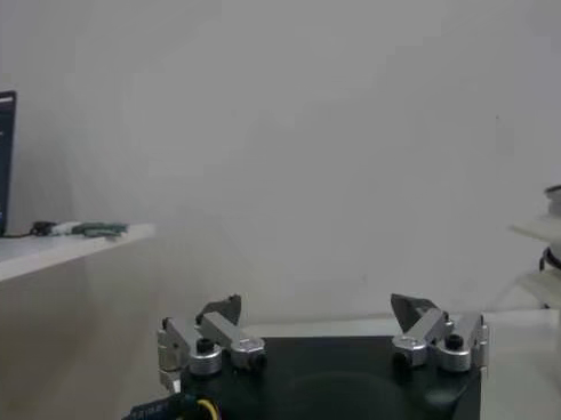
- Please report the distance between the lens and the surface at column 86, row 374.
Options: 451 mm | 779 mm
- 779 mm
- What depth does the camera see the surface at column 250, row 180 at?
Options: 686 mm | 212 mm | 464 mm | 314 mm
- 686 mm
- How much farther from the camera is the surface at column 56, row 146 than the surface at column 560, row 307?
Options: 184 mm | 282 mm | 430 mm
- 430 mm
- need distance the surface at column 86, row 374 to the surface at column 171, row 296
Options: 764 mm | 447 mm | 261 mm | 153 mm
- 261 mm
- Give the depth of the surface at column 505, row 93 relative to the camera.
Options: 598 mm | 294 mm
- 598 mm
